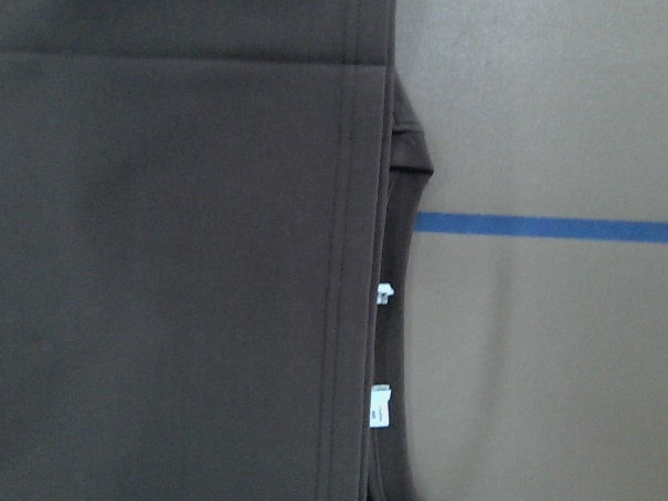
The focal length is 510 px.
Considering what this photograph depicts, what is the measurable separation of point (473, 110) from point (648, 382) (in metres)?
0.153

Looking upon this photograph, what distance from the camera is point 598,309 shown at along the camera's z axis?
24.3 centimetres

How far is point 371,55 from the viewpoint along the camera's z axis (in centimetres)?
24.5

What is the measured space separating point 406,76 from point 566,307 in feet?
0.440

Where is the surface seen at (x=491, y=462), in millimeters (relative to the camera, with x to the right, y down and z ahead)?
(75, 101, 244)

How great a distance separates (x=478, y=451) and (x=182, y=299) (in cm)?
16.0

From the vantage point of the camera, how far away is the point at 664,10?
0.242 m

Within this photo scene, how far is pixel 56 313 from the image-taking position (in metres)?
0.250

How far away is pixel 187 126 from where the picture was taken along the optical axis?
0.248 meters

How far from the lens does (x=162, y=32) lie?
9.82 inches

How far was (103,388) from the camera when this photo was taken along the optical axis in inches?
9.78

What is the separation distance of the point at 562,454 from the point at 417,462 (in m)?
0.068

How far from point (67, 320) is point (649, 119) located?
0.296 meters

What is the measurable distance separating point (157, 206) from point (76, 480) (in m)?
0.140

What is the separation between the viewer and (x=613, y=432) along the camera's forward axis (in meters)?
0.243

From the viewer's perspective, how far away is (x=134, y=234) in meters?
0.249

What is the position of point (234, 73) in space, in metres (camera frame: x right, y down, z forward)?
(-0.048, -0.086, 0.247)

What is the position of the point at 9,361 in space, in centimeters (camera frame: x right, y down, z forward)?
(-16.1, 5.5, 25.0)
